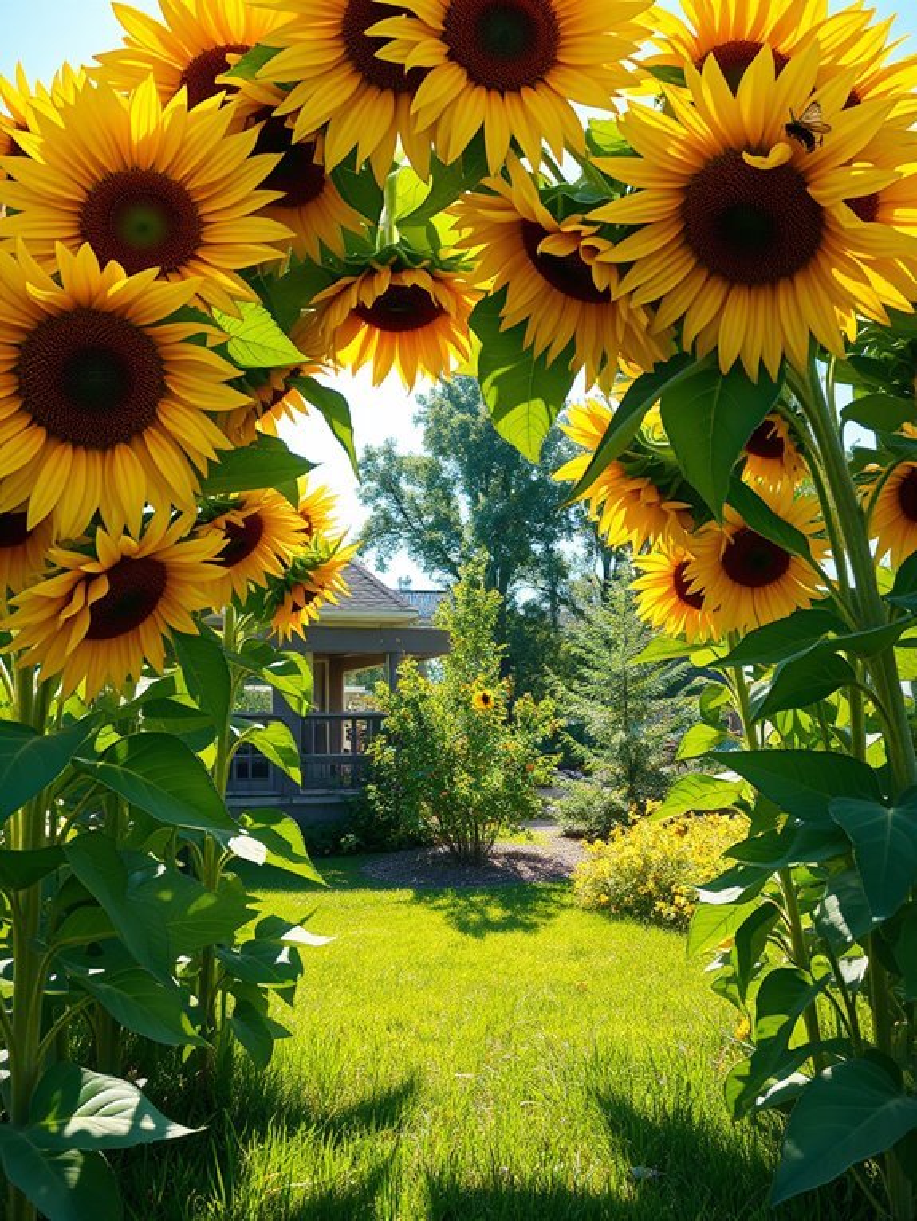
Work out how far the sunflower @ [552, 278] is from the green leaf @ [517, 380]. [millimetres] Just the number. 119
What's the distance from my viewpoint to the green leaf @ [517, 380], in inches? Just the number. 61.5
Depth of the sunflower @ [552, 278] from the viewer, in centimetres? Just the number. 154.6
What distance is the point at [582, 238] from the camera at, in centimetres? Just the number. 152.4
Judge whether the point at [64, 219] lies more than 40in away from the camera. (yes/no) Yes
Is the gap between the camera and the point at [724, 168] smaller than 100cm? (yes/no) No
